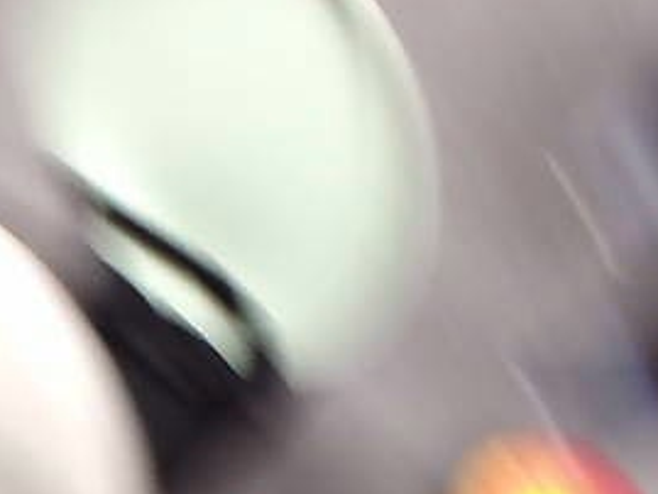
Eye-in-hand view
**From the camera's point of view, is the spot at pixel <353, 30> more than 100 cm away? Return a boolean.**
False

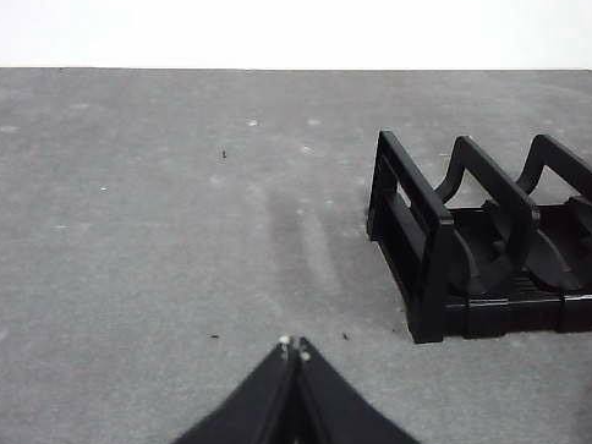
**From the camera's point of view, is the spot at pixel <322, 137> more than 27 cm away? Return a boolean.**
True

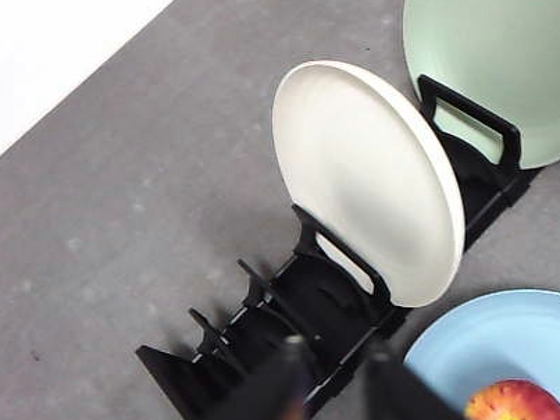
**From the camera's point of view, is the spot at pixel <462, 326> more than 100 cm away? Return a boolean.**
False

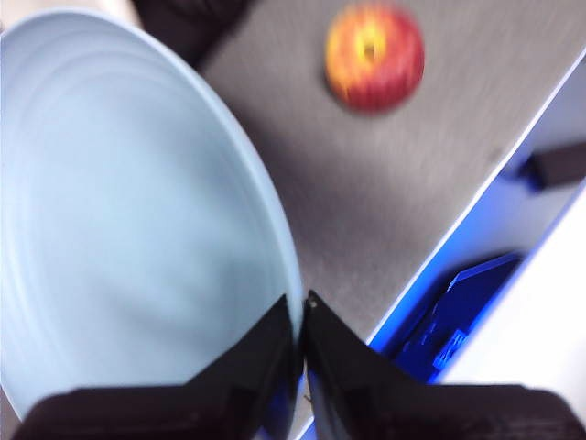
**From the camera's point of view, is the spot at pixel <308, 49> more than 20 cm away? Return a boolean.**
True

